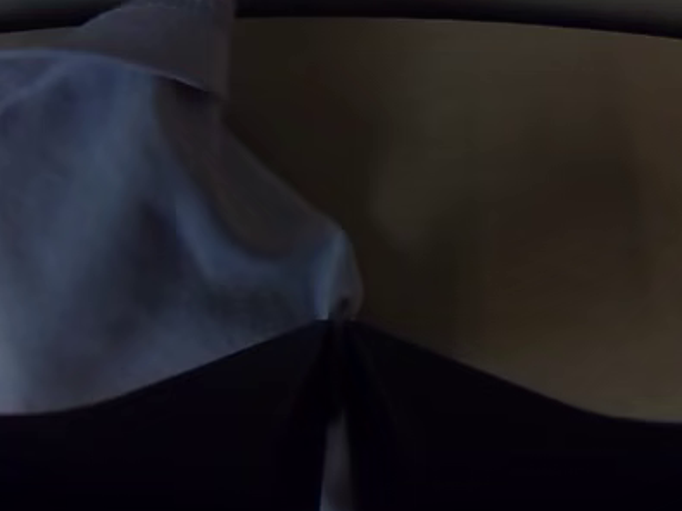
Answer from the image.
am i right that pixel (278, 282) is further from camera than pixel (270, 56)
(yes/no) No
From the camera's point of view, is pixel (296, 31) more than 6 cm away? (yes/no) Yes
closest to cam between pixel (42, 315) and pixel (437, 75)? Pixel (42, 315)
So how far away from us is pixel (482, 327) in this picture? Approximately 11.5 cm
